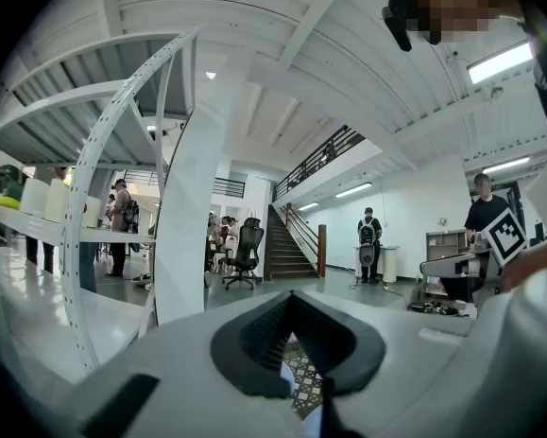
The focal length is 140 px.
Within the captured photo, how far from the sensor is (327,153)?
3858mm

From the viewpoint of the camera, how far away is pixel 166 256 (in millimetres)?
580

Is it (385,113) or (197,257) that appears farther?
(385,113)

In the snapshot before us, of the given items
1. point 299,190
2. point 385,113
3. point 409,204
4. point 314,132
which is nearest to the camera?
point 385,113

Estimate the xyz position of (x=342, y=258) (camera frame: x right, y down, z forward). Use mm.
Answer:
(2108, 1233, 3975)

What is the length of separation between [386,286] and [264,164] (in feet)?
23.288

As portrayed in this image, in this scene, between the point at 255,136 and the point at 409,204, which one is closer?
the point at 409,204

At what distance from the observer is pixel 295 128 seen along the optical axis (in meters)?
5.830

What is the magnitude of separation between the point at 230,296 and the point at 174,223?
1520 mm

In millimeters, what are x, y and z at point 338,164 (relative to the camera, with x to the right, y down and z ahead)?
(1451, -1254, 2897)

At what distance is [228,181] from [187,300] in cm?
647.6

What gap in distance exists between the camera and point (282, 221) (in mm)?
5501

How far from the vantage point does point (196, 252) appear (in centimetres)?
71.4

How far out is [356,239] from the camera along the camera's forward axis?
11.705 feet

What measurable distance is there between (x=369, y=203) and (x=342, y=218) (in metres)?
1.031

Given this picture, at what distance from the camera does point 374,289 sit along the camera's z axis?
1.985 meters

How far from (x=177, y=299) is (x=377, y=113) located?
8.644ft

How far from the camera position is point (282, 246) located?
3909mm

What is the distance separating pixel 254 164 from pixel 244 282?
619.4 centimetres

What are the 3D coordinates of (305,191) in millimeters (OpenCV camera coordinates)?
(965, -838, 4190)

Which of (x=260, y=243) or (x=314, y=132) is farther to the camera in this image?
(x=314, y=132)

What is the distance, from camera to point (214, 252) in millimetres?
3376

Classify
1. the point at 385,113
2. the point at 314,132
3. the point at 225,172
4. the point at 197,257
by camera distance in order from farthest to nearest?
the point at 225,172
the point at 314,132
the point at 385,113
the point at 197,257
